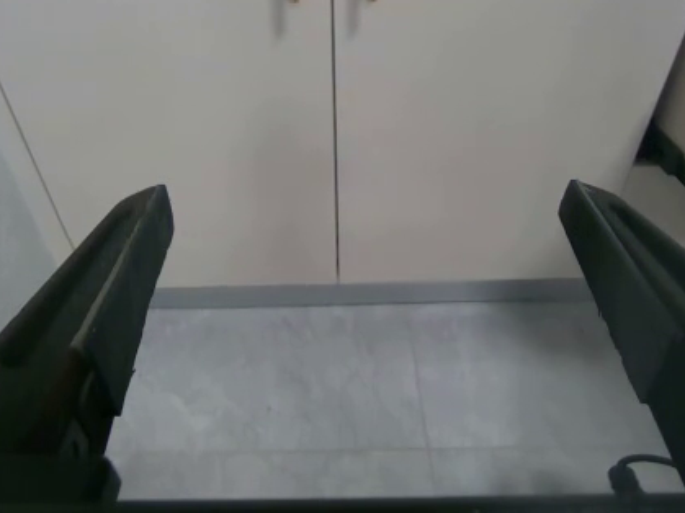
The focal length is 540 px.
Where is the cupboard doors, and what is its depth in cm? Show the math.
Position in the image: (463, 90)
Edge pixels: (335, 103), (654, 103)
Apparent span = 654 − 335 = 319 px
True span ≈ 40.8 cm
Depth = focal length × true span / apparent span = 540 × 40.8 / 319 = 69.1 cm
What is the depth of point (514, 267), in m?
0.87
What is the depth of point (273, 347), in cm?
95.9
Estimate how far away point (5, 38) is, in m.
0.62
